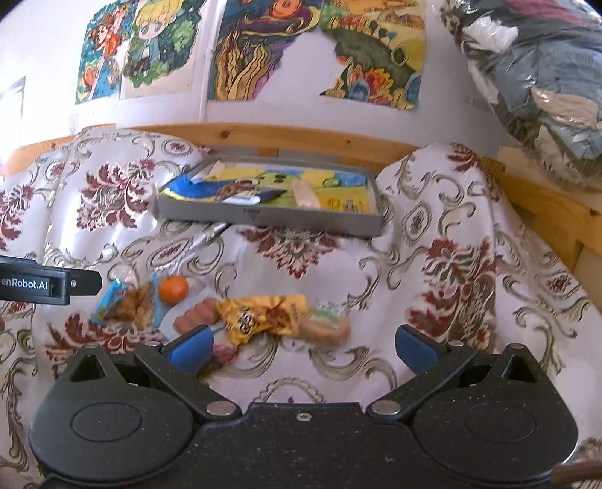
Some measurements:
the spot at pixel (523,185) range from camera: 42.8 centimeters
sensor-to-spot at pixel (333,321) distance: 27.2 centimeters
the spot at pixel (525,353) camera depth: 6.7 centimeters
the spot at pixel (263,92) camera depth: 60.8 centimeters
est. distance the spot at pixel (263,92) to the spot at pixel (341,98): 19.1 centimeters
measured depth of the spot at pixel (521,231): 33.5 centimeters
